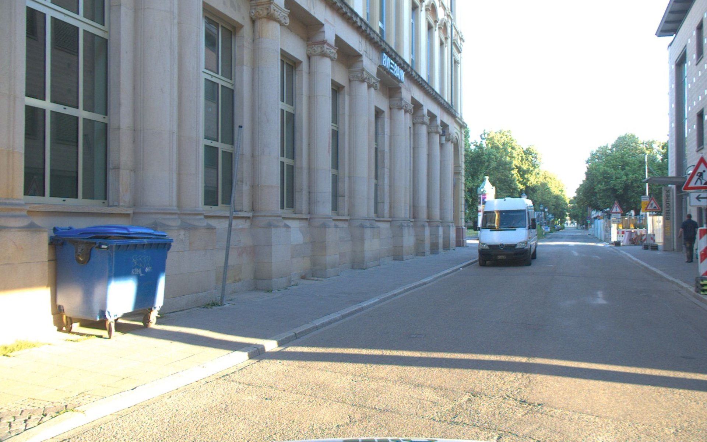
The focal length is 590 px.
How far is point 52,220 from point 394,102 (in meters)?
16.4

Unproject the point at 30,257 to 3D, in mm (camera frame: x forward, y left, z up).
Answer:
(6942, 3844, -444)

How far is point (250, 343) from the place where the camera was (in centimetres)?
786

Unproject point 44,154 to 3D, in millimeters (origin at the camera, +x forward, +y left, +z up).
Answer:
(8083, 4274, 809)

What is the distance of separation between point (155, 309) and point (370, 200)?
37.8 ft

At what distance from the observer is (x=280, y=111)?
1323cm

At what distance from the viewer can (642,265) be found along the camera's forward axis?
22.8 metres

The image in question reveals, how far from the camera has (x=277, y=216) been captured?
42.6 ft

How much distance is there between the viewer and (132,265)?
25.3ft

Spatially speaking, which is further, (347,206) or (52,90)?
(347,206)

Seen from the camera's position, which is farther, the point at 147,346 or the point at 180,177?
the point at 180,177

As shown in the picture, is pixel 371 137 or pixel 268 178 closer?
pixel 268 178

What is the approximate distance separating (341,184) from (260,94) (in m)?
5.90

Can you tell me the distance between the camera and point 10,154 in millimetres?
6781

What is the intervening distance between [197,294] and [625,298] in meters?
8.58

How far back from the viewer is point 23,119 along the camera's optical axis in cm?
698

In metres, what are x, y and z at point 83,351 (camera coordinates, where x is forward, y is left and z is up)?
(6.91, 3.21, -1.48)

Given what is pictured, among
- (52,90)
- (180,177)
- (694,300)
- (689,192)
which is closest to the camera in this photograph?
(52,90)

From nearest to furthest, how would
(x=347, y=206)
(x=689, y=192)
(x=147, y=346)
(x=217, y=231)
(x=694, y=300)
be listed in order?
(x=147, y=346), (x=217, y=231), (x=694, y=300), (x=689, y=192), (x=347, y=206)

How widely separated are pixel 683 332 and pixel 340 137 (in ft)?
38.6

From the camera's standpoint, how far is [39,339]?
22.9ft

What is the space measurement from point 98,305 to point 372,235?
11975 millimetres

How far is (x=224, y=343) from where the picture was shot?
25.3ft
